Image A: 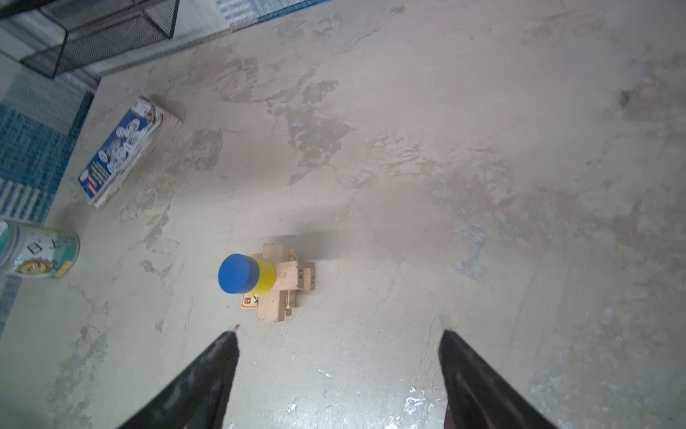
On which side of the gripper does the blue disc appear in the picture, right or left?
Left.
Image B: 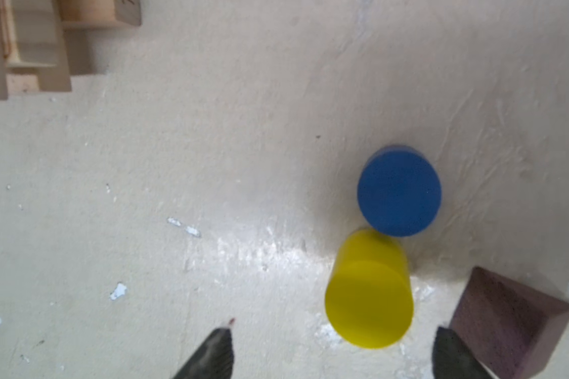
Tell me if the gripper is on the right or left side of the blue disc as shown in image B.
Left.
